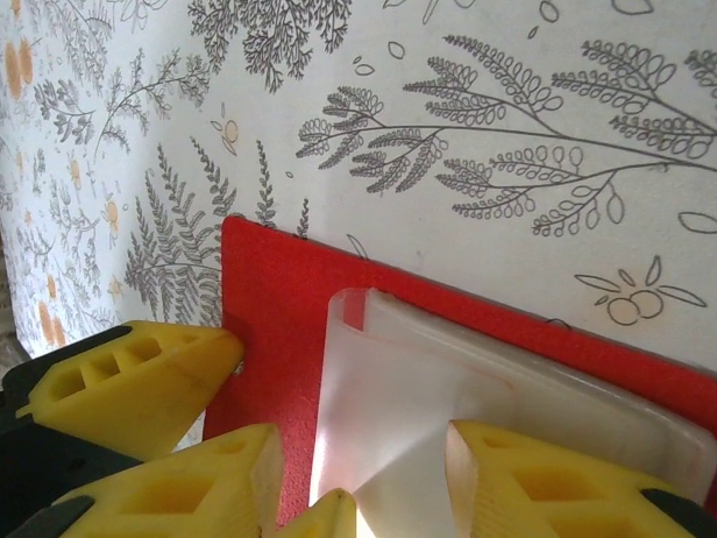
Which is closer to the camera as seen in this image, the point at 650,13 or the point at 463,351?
the point at 650,13

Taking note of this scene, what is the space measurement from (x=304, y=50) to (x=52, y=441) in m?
0.137

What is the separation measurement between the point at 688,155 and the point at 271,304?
0.118m

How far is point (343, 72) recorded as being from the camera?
0.379ft

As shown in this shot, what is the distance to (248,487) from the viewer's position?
0.224 feet

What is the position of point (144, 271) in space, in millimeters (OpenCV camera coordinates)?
(-106, 1, 225)

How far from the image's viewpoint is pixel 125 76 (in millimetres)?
204

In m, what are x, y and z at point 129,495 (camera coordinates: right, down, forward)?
(-0.032, 0.032, 0.064)

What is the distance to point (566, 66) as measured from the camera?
3.16 inches

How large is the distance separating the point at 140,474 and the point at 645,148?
9.6cm

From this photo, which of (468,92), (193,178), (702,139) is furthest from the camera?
(193,178)

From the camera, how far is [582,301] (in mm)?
85

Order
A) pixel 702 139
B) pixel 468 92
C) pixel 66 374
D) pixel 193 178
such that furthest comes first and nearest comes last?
1. pixel 193 178
2. pixel 66 374
3. pixel 468 92
4. pixel 702 139

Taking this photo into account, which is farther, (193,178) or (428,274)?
(193,178)

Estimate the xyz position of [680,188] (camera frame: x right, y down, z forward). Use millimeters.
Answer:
(51, -13, 72)

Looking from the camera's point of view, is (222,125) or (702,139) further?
(222,125)

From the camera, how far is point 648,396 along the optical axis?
7.8 centimetres

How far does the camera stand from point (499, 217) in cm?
9.3

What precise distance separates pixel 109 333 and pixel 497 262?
133 millimetres

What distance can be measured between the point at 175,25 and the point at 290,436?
0.511 ft

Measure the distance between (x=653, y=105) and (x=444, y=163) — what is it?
0.040 m

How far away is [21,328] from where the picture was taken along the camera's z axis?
0.480 metres

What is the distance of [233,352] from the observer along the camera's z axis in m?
0.163
